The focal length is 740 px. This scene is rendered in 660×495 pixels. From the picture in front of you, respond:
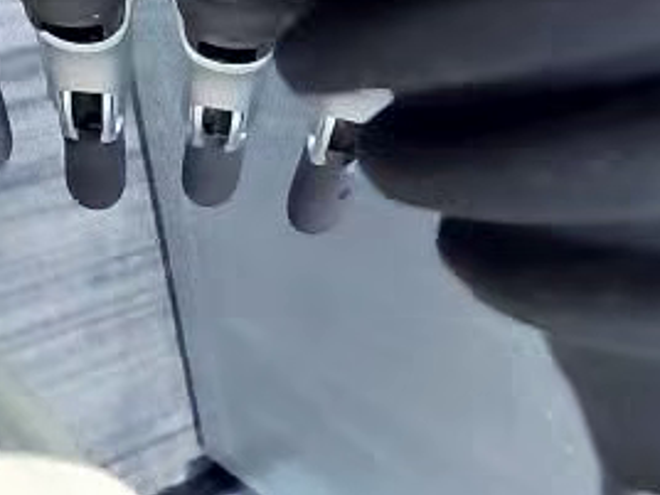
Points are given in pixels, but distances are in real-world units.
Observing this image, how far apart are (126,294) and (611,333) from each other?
0.698 metres

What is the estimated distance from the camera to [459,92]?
0.061m

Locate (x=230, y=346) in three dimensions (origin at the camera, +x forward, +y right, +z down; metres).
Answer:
(0.752, -0.105, 0.103)

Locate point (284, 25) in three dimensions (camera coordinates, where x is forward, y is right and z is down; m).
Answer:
(0.073, -0.005, -0.021)

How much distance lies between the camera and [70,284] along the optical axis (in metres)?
0.684

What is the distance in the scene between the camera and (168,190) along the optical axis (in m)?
0.719

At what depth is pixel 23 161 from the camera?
63.7 cm

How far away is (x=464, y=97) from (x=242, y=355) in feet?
2.278

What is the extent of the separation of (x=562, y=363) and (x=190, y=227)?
68.6 cm

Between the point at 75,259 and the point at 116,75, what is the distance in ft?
1.894

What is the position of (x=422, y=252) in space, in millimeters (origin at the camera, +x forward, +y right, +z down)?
(464, 55, 4)

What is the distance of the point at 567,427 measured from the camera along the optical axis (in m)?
0.425

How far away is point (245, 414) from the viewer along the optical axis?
776mm

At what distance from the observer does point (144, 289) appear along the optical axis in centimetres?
72.9

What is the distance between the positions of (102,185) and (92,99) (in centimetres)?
3.4

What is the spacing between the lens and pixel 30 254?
65.5cm

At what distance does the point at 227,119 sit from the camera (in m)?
0.162

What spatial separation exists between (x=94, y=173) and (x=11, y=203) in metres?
0.520
